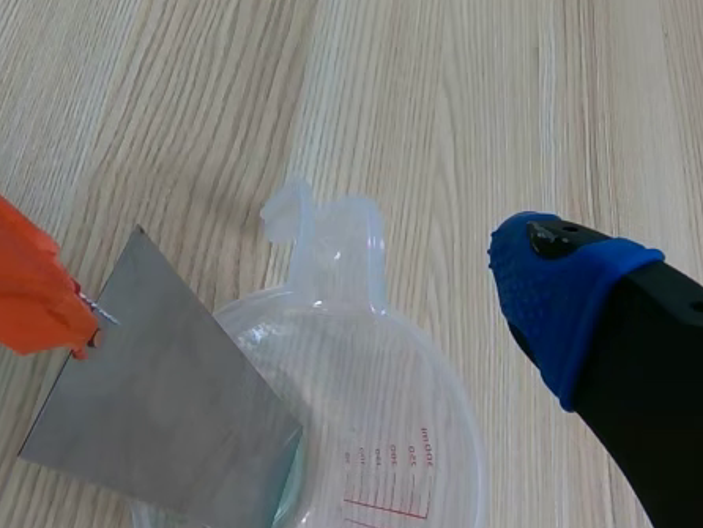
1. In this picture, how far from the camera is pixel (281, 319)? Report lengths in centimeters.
Approx. 25.8 centimeters
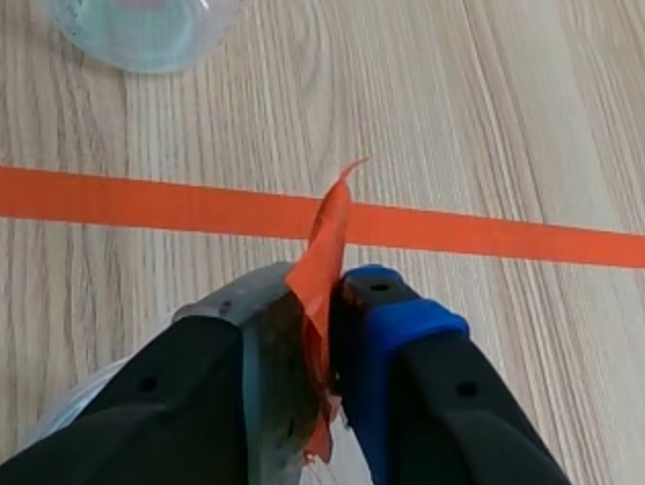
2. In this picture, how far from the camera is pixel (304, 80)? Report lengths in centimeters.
Approx. 36.9 centimeters
